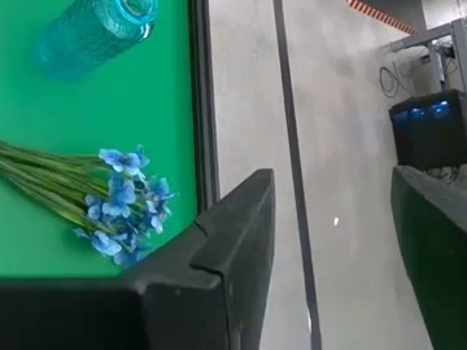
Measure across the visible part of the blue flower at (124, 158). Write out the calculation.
Real span ≈ 4.0 cm
Edge pixels: (100, 153), (147, 163)
Apparent span = √((147 − 100)² + (163 − 153)²) = 48 px
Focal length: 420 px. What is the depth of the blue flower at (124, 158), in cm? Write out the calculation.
Depth = focal length × real span / apparent span = 420 × 4.0 / 48 = 35.0 cm
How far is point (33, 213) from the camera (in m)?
0.352
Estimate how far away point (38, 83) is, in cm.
37.7
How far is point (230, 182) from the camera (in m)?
1.660
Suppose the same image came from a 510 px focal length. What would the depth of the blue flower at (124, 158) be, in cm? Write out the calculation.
Depth = focal length × real span / apparent span = 510 × 4.0 / 48 = 42.5 cm
